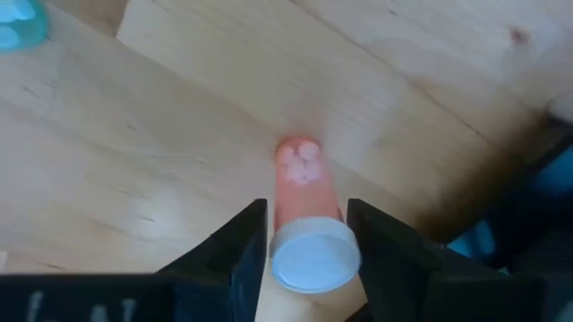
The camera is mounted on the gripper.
How wide should I open the fingers to get around the cap near (315,251), in inches? -> 1.0 inches
